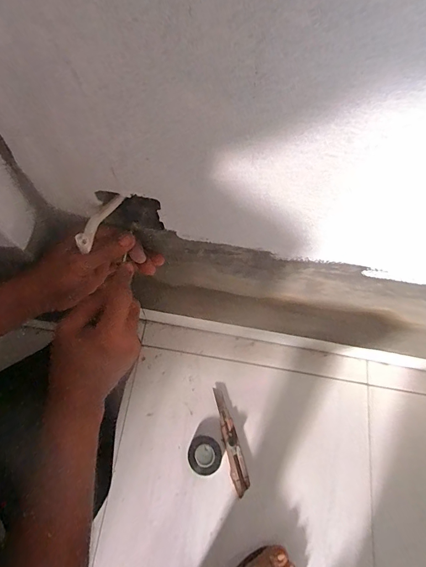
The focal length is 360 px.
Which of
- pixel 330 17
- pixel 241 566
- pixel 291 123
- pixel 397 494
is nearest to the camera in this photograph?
pixel 330 17

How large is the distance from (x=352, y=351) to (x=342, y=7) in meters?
0.782

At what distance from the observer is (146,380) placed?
79.7 cm

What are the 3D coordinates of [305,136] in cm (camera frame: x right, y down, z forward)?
(5.9, -9.5, 22.6)

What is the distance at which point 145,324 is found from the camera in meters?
0.824

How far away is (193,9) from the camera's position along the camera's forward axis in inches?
6.11

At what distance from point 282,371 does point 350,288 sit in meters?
0.402

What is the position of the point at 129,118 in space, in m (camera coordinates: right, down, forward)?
(-0.056, -0.111, 0.227)

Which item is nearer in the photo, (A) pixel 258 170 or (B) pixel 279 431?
(A) pixel 258 170

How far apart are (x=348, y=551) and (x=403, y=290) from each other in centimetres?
55.1

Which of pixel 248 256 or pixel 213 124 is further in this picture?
pixel 248 256

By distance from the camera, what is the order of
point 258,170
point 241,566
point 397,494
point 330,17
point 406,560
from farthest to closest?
1. point 397,494
2. point 406,560
3. point 241,566
4. point 258,170
5. point 330,17

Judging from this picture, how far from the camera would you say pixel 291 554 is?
0.707 metres

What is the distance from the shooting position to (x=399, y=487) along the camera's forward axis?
95.3cm

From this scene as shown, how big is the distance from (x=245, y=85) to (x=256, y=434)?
717 mm

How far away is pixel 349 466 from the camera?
2.520 feet

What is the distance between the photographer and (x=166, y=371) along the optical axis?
2.639 feet

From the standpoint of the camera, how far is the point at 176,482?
0.735 m

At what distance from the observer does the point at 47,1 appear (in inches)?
6.25

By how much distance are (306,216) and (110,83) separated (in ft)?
0.631

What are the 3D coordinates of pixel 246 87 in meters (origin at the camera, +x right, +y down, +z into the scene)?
(0.019, -0.111, 0.194)

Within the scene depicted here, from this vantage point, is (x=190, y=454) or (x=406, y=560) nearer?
(x=190, y=454)

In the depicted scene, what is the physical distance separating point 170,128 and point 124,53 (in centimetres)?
5.7
